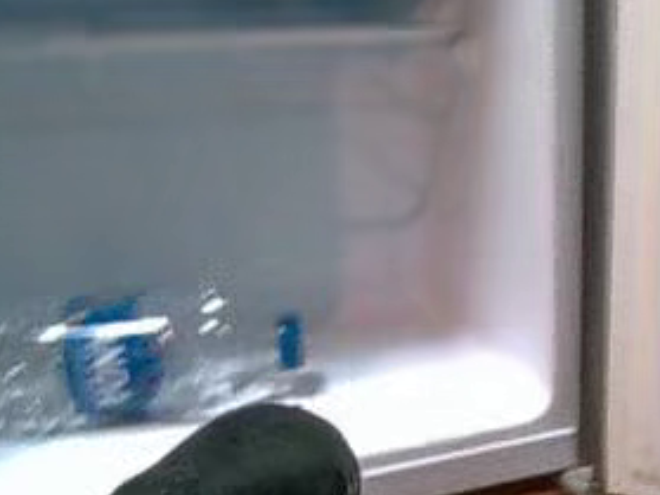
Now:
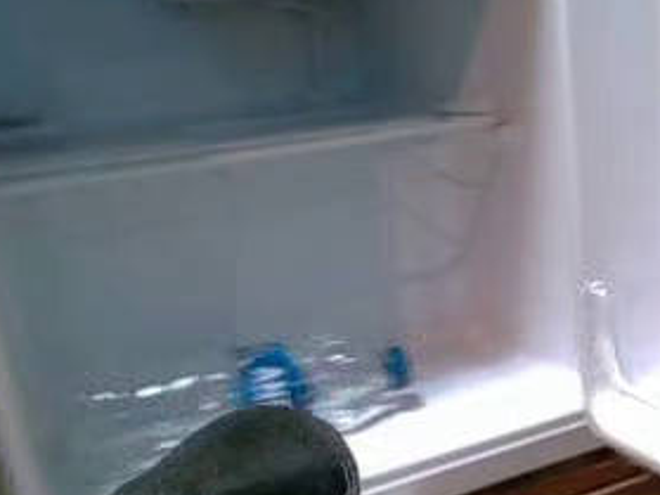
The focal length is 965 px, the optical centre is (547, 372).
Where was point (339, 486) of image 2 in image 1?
on the gripper
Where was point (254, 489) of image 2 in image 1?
on the gripper
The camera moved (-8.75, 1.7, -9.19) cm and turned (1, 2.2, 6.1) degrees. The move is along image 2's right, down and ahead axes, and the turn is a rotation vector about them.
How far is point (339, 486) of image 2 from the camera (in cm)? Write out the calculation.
Match in image 1: it moves with the camera, so can't triangulate
Depth ≈ 9.9 cm
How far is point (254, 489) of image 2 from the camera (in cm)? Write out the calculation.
Match in image 1: it moves with the camera, so can't triangulate
Depth ≈ 8.1 cm
